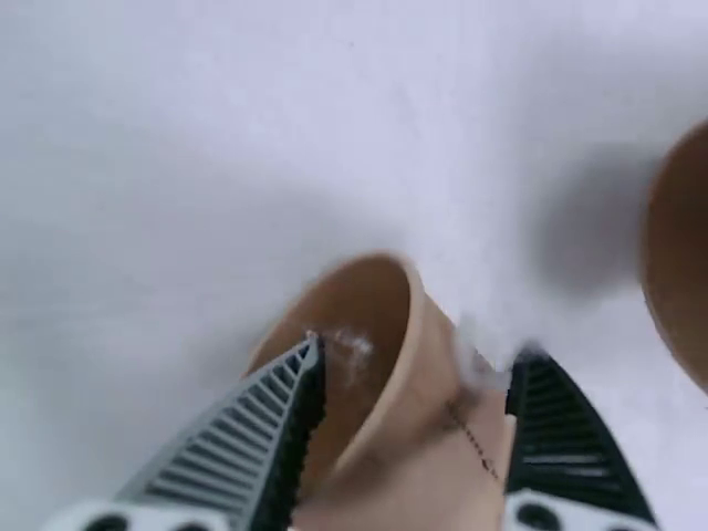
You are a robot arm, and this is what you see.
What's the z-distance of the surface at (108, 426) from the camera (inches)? 7.3 inches.
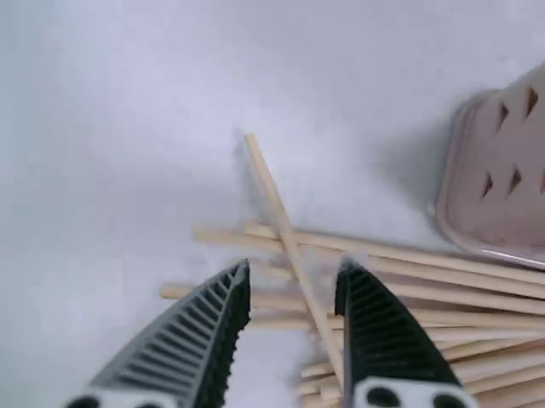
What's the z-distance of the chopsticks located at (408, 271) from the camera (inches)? 6.9 inches.
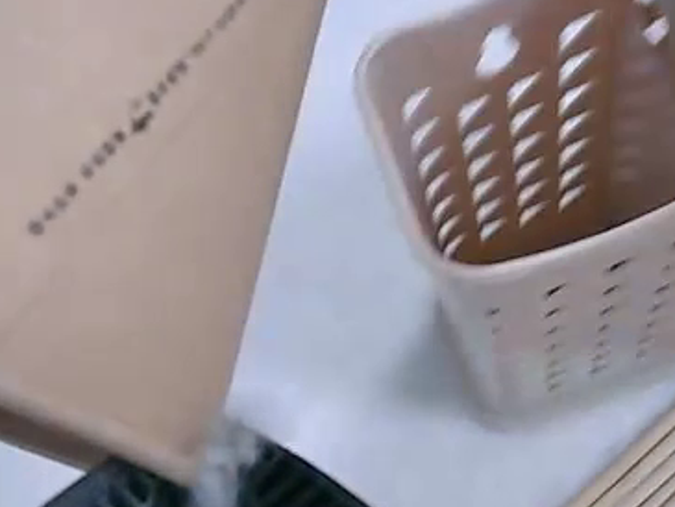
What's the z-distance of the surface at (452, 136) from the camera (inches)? 10.6 inches.
